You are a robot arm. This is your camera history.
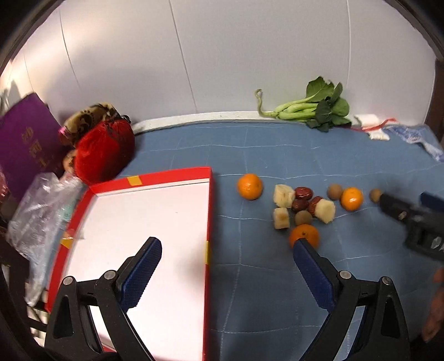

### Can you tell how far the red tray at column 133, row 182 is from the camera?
0.261 m

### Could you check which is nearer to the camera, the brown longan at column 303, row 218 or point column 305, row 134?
the brown longan at column 303, row 218

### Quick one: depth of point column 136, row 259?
0.081 m

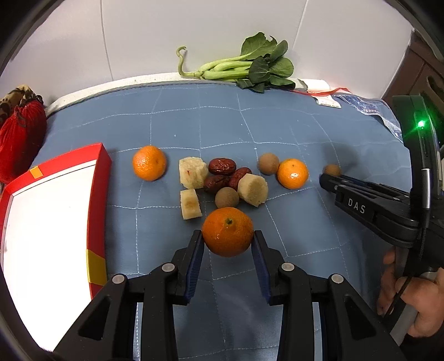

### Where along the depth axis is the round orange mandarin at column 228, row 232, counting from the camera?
0.100 m

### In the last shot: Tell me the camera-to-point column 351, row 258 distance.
0.133 m

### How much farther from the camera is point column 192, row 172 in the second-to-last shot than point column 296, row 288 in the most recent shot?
0.187 m

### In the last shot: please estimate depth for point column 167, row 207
0.151 m

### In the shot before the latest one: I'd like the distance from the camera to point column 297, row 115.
0.323 m

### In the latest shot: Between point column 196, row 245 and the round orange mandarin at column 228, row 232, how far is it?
0.021 m

